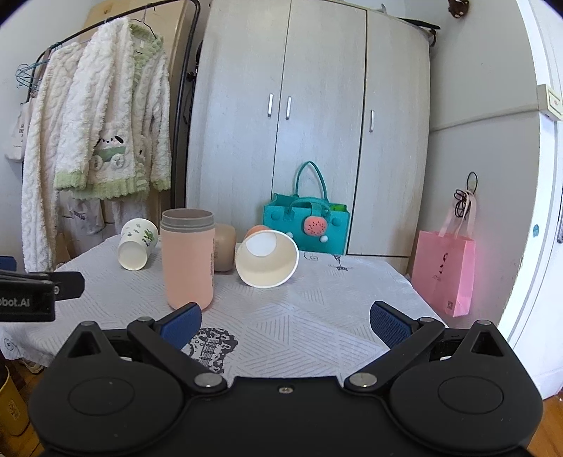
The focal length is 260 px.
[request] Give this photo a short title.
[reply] Gripper facing assorted cups
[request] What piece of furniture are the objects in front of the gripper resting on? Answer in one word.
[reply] Table
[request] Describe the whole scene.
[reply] Black gripper fingers reach over a pale surface where several cups are standing or lying on their sides. Behind them are tall white cabinets and a rack of fluffy clothes. Two handbags are also in view.
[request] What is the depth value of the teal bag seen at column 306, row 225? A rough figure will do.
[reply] About 33 inches.
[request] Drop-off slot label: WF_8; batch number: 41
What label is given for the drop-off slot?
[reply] The drop-off slot is labelled WF_8.
